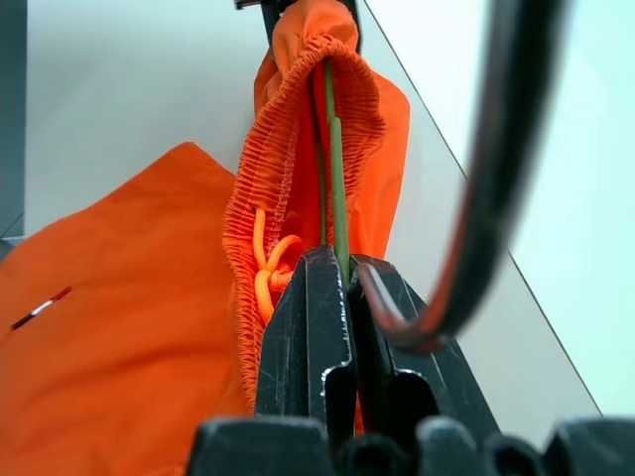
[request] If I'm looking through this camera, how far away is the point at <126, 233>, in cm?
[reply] 26.2 centimetres
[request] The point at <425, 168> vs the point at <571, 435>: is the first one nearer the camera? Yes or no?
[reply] no
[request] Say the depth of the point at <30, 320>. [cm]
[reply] 23.0 centimetres
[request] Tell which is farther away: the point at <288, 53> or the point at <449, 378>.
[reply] the point at <288, 53>
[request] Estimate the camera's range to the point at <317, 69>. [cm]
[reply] 12.4 centimetres
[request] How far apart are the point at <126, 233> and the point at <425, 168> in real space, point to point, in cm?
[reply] 22.9 centimetres
